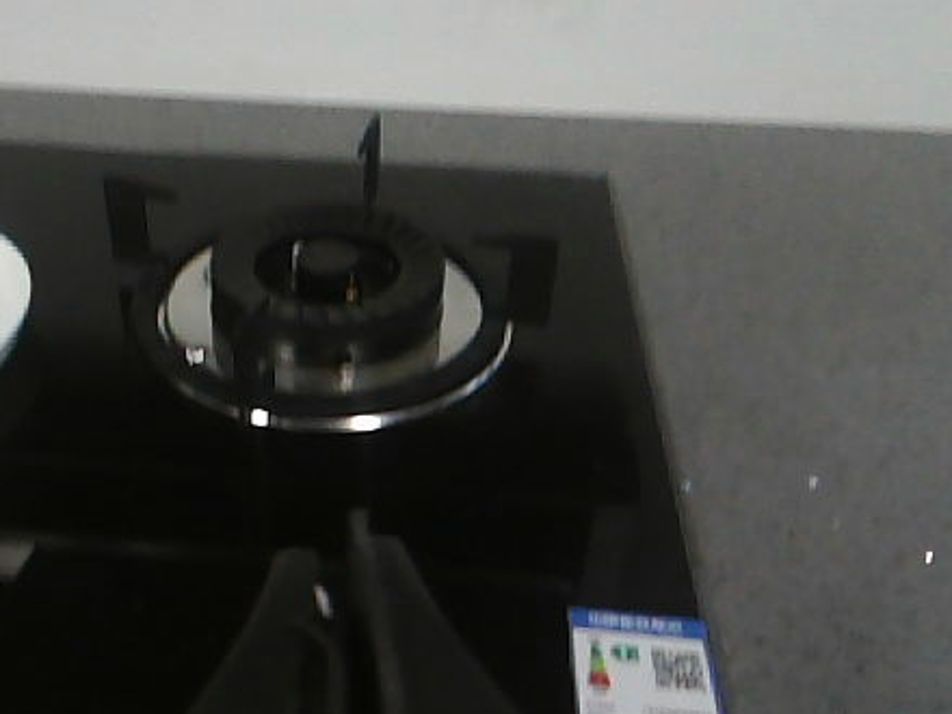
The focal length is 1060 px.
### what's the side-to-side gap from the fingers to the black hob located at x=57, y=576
100 millimetres to the left.

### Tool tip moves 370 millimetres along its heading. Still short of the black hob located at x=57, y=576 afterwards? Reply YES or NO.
NO.

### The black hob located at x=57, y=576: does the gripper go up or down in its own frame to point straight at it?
Down.

